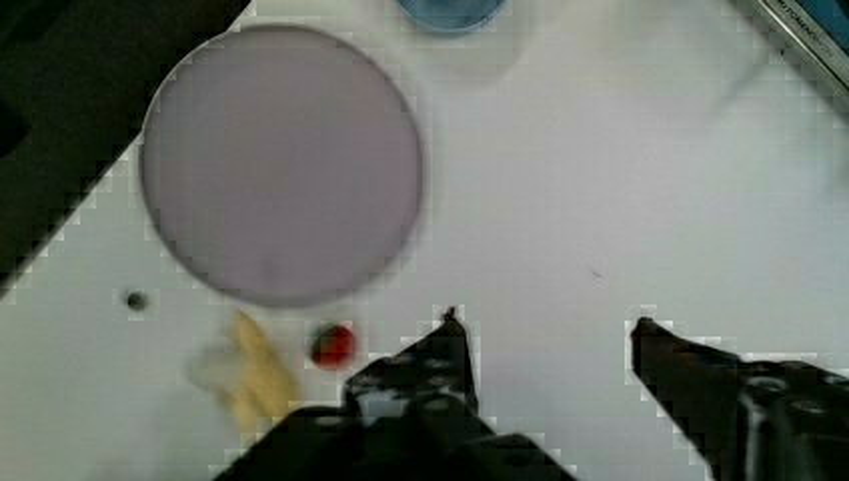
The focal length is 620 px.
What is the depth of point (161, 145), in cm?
45.9
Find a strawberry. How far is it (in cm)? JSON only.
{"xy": [333, 343], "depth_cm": 52.4}
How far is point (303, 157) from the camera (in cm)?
46.9
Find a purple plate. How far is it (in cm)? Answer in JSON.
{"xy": [279, 167], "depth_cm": 46.8}
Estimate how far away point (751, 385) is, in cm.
12.4
